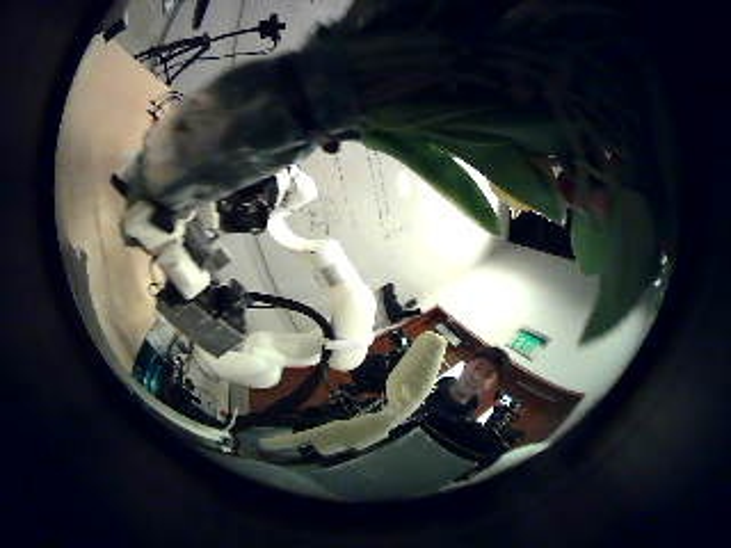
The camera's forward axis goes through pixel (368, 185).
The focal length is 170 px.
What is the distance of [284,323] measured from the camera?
102.4cm

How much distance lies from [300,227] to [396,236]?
66.7cm

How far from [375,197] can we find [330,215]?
32.9 centimetres

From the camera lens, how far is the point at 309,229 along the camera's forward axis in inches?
41.01

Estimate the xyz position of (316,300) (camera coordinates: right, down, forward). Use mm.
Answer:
(-385, 858, 1109)

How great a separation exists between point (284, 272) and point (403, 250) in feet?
2.862

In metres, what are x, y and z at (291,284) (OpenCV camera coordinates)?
(-0.544, 0.703, 1.058)

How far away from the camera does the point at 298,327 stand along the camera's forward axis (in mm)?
1059

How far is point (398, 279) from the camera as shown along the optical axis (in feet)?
3.994

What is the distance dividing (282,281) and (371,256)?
2.173ft

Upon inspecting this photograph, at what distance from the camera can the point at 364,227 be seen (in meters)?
1.150

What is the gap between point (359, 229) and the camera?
114.0 cm

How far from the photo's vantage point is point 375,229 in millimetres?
1174

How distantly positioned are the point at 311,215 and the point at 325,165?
0.329 metres

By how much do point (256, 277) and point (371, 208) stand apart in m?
0.951

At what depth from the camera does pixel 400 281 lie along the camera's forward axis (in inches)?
48.10

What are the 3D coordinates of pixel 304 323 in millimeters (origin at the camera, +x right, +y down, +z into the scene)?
(-496, 1086, 1077)

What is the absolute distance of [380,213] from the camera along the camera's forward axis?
46.68 inches
